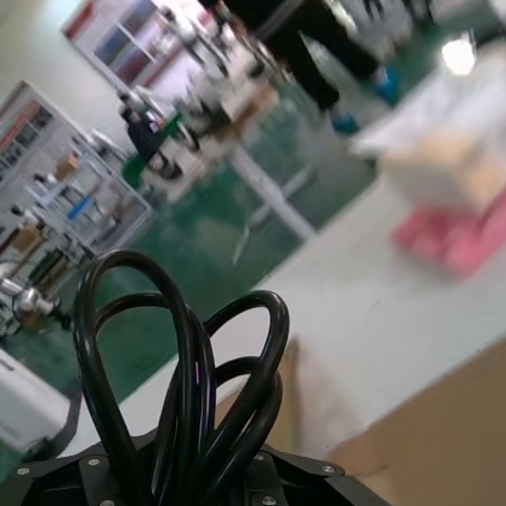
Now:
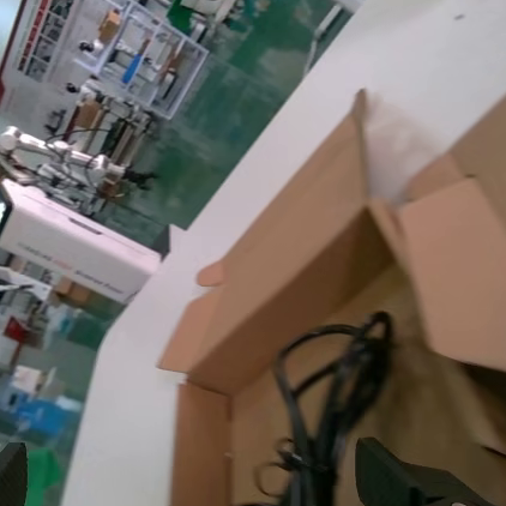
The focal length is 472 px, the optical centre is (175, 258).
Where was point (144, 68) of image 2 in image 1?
[91, 209]
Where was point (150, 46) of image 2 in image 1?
[100, 191]
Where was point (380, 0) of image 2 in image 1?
[315, 257]
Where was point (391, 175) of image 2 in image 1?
[318, 432]
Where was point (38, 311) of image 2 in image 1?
out of view
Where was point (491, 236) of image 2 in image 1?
out of view
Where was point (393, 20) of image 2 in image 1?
[325, 281]
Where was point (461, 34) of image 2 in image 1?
[378, 320]
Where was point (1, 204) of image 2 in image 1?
out of view
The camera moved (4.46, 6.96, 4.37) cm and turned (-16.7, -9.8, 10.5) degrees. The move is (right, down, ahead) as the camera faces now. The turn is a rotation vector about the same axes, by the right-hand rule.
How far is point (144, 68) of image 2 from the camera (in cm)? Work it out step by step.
Same point in image 1: (91, 209)
Lens distortion: small
Corrected for the turn = (91, 209) rotated by (16.7, 9.8, -10.5) degrees = (149, 74)
Shift in y = 74 - 68 = 6 px, too small to triangulate
Estimated depth ≈ 599.5 cm
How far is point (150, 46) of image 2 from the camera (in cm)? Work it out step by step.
Same point in image 1: (100, 191)
Lens distortion: small
Corrected for the turn = (100, 191) rotated by (16.7, 9.8, -10.5) degrees = (154, 52)
Shift in y = 52 - 46 = 6 px, too small to triangulate
Estimated depth ≈ 585.6 cm
